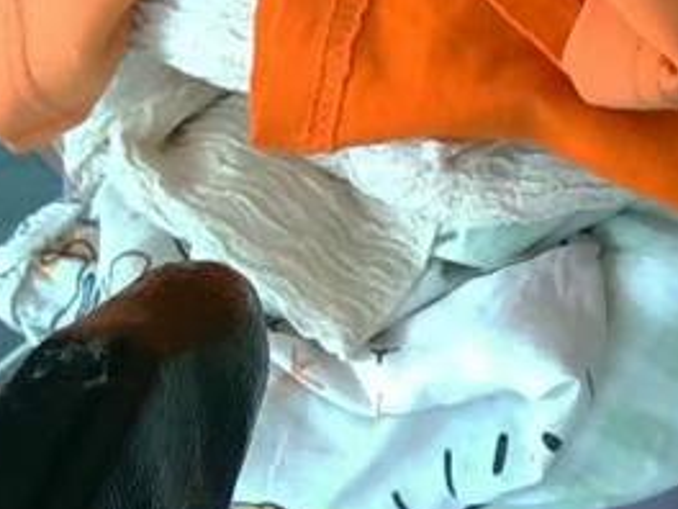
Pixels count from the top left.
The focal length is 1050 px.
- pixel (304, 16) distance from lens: 214 millimetres.
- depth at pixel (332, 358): 254 millimetres.
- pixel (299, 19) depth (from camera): 214 millimetres.
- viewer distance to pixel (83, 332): 81 millimetres.
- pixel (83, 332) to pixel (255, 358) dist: 26 millimetres.
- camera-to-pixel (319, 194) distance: 249 millimetres.
